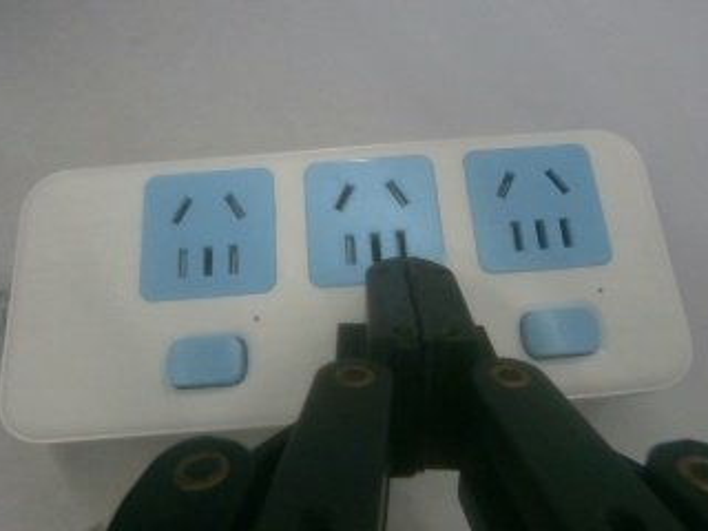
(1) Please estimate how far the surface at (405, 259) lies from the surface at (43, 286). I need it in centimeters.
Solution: Around 9.0 centimeters
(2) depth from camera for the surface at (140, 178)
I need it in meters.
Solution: Around 0.128 meters
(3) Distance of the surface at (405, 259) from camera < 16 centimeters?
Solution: Yes
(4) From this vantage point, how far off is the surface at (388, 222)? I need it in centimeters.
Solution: Around 12.2 centimeters
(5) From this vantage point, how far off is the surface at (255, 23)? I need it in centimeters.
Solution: Around 17.8 centimeters
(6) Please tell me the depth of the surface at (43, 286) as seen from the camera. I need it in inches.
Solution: Around 4.7 inches
